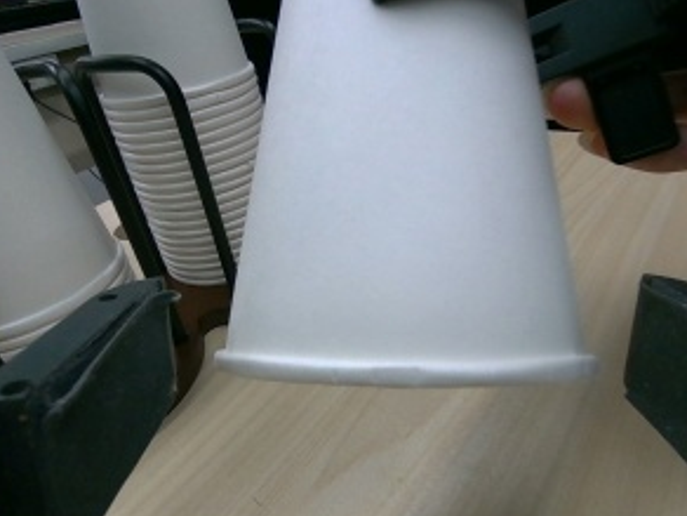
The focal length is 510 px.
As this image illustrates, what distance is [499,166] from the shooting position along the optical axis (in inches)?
3.02

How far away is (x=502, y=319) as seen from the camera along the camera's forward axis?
71 millimetres

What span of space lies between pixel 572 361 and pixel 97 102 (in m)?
0.23

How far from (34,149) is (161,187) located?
64 millimetres

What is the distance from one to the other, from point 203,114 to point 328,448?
150 mm

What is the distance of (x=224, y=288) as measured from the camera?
26.6 cm

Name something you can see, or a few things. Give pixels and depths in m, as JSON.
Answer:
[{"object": "cup", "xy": [403, 189], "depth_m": 0.073}]

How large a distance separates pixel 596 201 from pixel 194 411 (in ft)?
0.85

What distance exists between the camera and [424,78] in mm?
76

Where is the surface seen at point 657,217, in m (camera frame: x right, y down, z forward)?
(0.180, -0.023, 0.285)

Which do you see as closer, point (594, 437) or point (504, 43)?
point (504, 43)

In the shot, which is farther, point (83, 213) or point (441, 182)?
point (83, 213)

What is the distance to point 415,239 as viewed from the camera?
7.2 cm

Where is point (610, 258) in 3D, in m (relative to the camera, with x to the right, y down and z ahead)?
(0.138, 0.000, 0.259)

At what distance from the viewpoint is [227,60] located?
23.3cm

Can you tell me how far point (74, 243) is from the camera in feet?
0.64

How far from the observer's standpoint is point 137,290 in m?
0.10

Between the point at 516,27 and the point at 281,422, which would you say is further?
the point at 281,422
